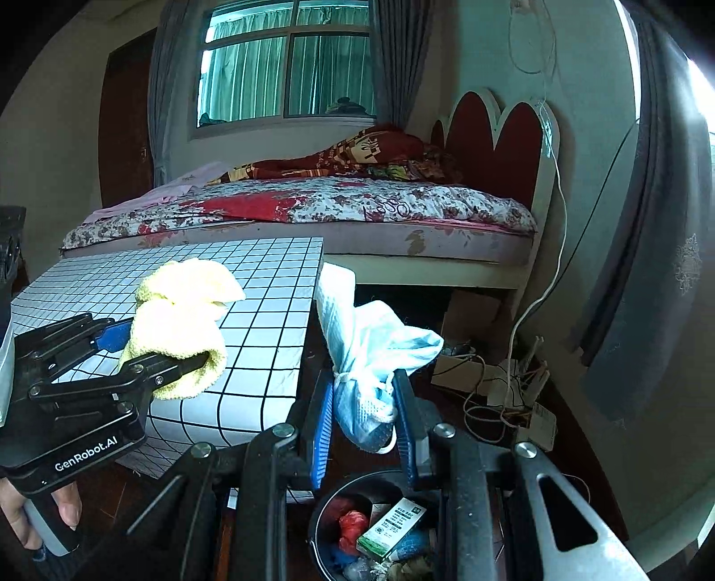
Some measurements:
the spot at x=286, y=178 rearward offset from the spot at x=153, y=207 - 56.6cm.
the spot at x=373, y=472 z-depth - 36.3cm.
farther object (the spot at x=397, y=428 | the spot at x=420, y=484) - The spot at x=397, y=428.
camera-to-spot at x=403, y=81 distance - 150.8cm.
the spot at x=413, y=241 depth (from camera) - 76.0cm.
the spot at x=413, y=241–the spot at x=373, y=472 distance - 60.6cm.
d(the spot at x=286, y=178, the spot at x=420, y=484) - 148.0cm.
